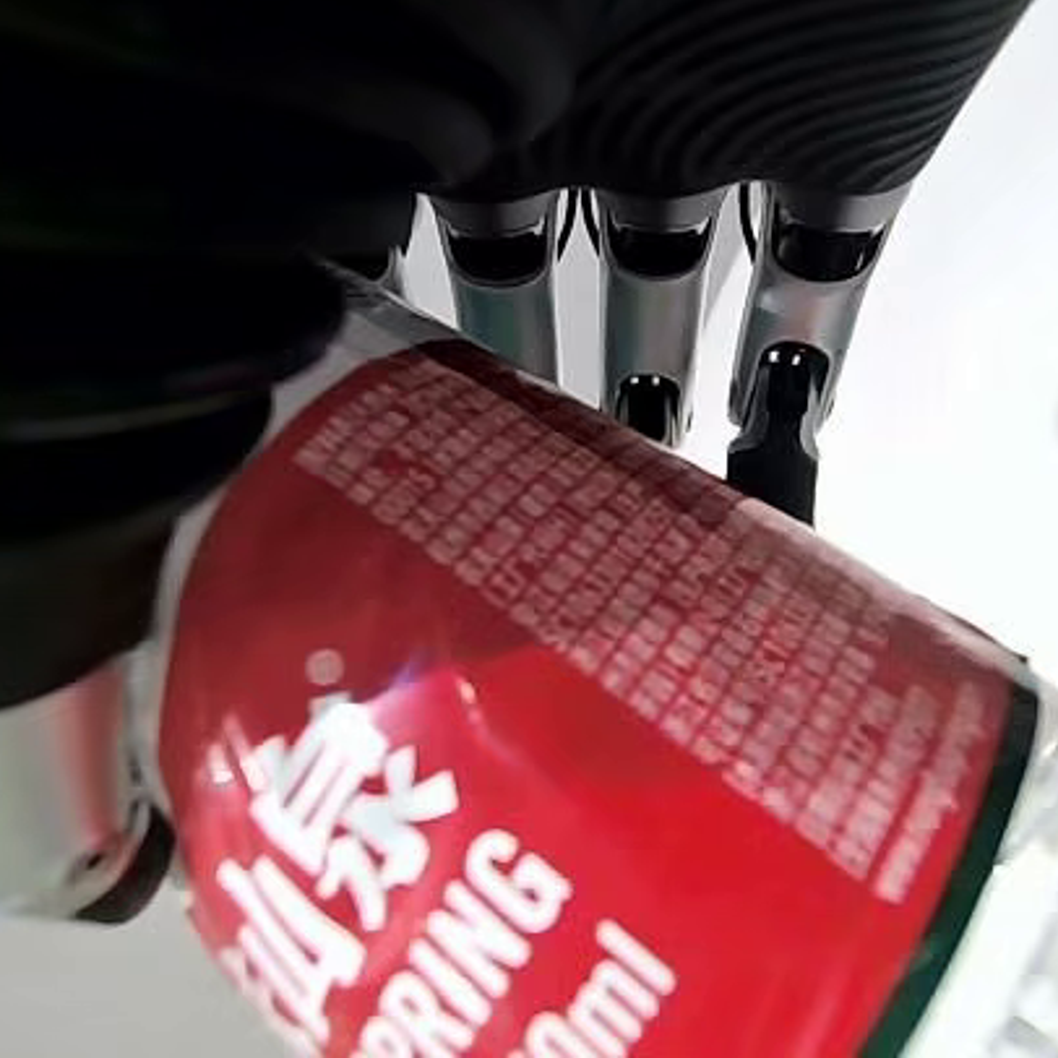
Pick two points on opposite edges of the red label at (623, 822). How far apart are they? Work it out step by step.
True size: about 6.8 cm
Edges: (184, 591), (903, 970)
Size in pixels = sqrt((903 - 184)^2 + (970 - 591)^2) = 813 px
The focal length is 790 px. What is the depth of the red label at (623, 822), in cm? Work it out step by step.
Depth = focal length * true size / size in pixels = 790 * 6.8 / 813 = 6.6 cm
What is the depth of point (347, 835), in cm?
6.6
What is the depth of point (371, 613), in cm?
7.1
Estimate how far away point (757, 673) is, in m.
0.069
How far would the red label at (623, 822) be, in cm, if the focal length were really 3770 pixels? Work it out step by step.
Depth = focal length * true size / size in pixels = 3770 * 6.8 / 813 = 31.5 cm
